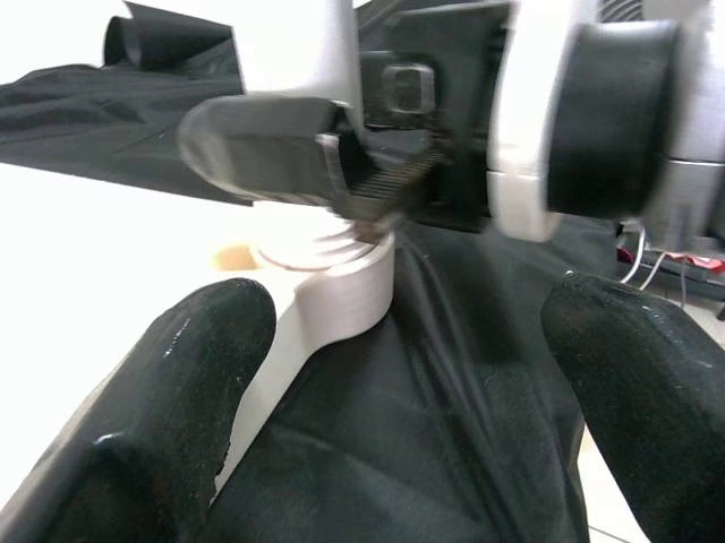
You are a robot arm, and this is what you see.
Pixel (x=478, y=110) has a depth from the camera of 9.9 cm.
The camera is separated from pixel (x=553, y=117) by 9.3 cm.
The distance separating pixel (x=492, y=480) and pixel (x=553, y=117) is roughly 9.1 cm.
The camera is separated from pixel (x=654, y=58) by 8.7 cm.
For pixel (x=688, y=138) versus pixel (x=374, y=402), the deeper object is pixel (x=374, y=402).
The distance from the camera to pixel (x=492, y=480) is 12.1 cm.
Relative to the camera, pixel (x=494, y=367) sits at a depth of 15.2 cm.
